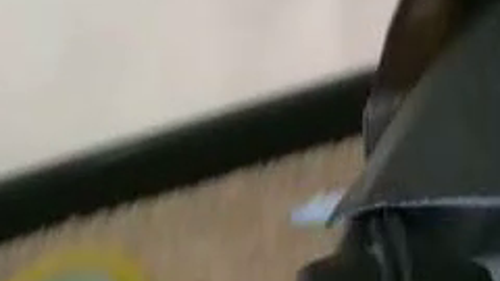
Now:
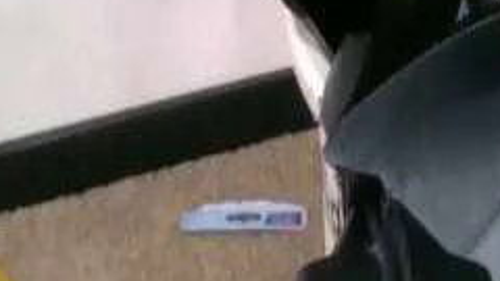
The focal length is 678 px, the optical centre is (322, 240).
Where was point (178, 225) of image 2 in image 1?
[288, 218]
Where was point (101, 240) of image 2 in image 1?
[216, 233]
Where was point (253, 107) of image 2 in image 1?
[352, 100]
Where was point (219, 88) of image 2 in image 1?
[327, 82]
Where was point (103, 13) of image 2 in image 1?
[219, 12]
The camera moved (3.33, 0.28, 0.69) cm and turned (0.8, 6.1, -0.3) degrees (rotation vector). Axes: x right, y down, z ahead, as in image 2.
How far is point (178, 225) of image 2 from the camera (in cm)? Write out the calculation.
Match in image 1: (288, 218)
Lens distortion: small, but non-square pixels can throw off triangulation
Depth ≈ 60.4 cm
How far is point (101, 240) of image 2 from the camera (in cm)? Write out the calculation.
Match in image 1: (216, 233)
Lens distortion: small
Without the rotation = (216, 233) rotated by (-0.8, -6.1, 0.3) degrees = (141, 242)
Shift in x = 141 - 101 = 40 px
Pixels from centre = 141 - 322 = -181 px
Depth = (focal length · move right - pixels from centre · move ahead) / shift = (678 · 3.33 - (-181) · 0.69) / 40 = (2257.74 - (-124.89)) / 40 = 2382.63 / 40 = 59.6 cm
